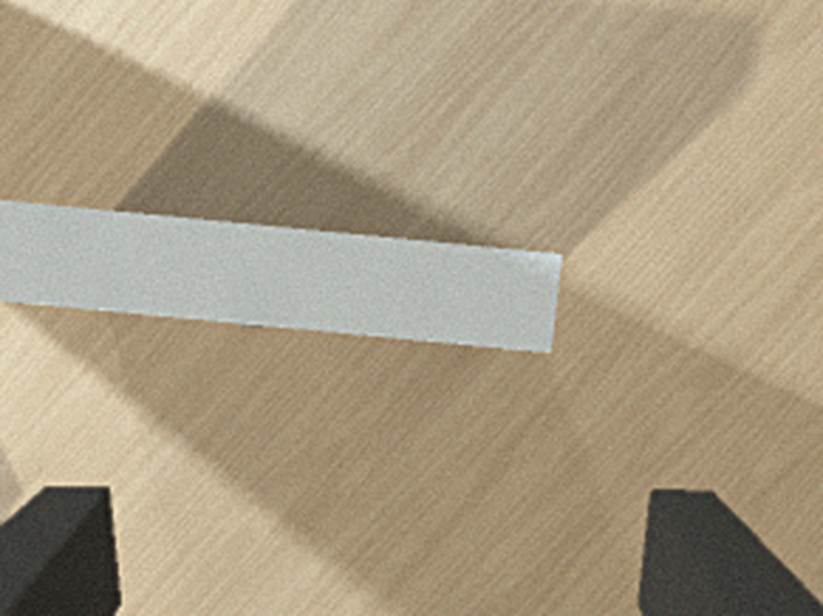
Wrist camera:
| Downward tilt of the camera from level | 87 deg |
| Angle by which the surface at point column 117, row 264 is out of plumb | 90 deg |
